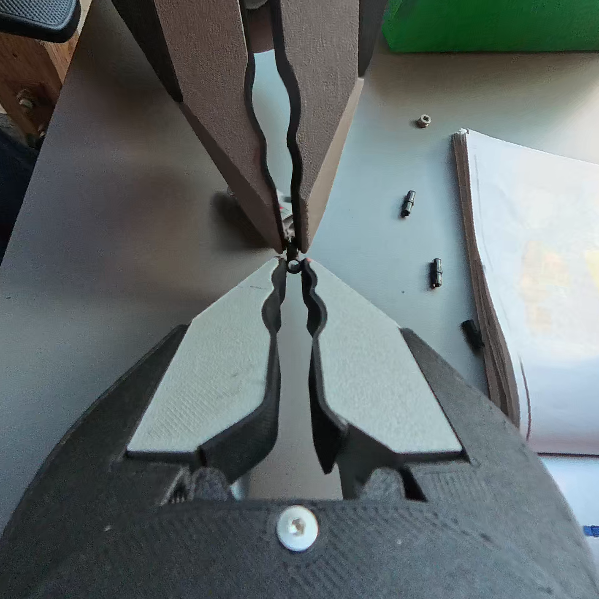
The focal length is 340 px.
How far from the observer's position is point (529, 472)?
2.45 inches

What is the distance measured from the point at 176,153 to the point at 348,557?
0.192m

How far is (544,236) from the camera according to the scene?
21.2 centimetres

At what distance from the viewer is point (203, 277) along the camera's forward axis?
16.4cm

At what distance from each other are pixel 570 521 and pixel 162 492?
2.64 inches

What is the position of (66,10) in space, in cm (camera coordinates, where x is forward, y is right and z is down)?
(31.1, -21.9, -27.1)

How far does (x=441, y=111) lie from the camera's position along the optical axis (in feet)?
0.776

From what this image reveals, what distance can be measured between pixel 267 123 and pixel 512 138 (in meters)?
0.176

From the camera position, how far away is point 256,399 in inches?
2.93

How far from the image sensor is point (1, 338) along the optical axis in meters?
0.137

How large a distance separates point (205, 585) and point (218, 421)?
0.028 meters

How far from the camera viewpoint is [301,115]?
4.44 inches

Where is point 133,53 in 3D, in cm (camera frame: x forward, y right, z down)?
(19.7, -9.8, -14.6)

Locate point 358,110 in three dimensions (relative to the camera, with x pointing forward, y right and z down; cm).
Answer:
(22.1, 3.8, -12.4)

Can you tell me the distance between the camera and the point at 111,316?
149mm

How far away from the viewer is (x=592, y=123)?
268mm
